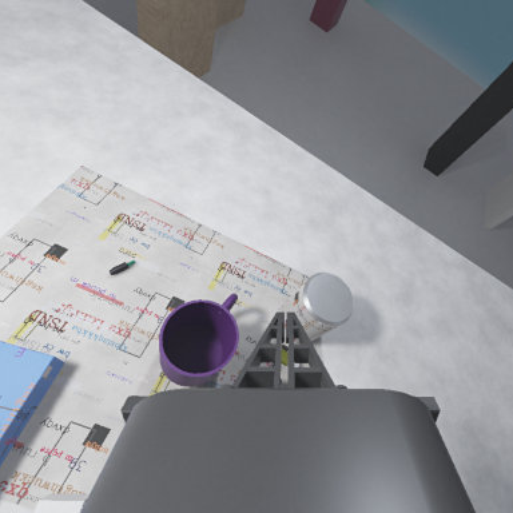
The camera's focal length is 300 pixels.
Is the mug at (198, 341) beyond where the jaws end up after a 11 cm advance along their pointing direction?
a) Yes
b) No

a) Yes

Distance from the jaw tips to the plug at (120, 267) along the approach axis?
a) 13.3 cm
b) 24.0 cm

b) 24.0 cm

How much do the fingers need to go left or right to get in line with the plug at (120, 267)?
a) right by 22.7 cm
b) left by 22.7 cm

b) left by 22.7 cm

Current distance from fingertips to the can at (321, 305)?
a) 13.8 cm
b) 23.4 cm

b) 23.4 cm

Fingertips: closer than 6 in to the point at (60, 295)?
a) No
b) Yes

a) No

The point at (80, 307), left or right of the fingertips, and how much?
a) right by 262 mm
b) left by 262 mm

b) left by 262 mm

